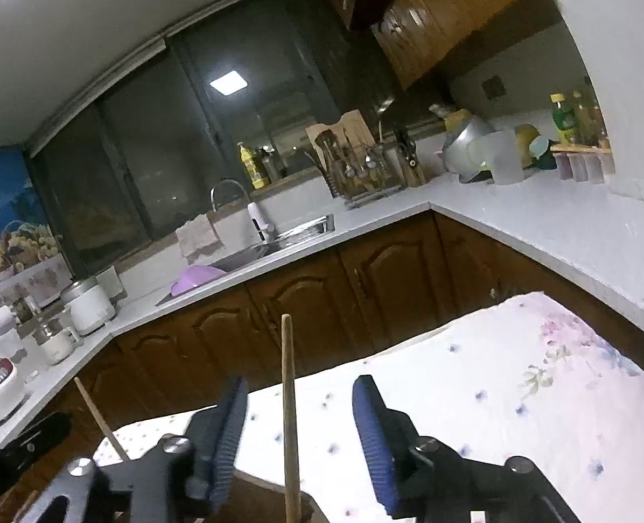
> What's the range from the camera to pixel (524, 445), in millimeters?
225 mm
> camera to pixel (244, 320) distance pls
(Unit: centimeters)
120.9 cm
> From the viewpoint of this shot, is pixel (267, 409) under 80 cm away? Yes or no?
yes
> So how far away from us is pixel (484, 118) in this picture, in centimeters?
135.6 cm
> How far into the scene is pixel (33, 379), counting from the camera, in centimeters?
101.2 cm
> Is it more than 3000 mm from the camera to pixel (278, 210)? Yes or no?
no
